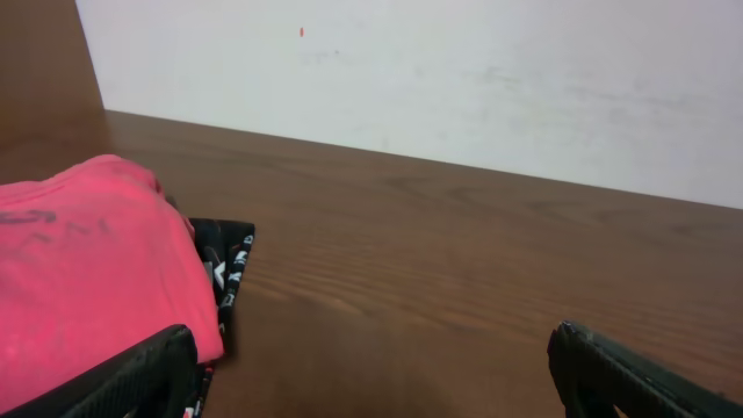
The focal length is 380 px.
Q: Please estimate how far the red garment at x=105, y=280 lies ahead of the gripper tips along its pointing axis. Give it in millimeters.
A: About 114 mm along the axis.
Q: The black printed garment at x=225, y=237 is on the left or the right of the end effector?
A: Left.
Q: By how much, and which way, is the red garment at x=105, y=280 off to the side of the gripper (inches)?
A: Best guess: 6.4 in left.
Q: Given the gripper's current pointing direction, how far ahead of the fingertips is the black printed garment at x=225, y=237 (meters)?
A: 0.240 m more.
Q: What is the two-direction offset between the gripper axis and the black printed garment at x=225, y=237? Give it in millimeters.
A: Move the gripper 142 mm left and 110 mm down.
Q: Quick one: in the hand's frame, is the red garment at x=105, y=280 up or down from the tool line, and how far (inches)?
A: The up/down move of the end effector in its own frame that lines it up with the red garment at x=105, y=280 is 2.6 in down.
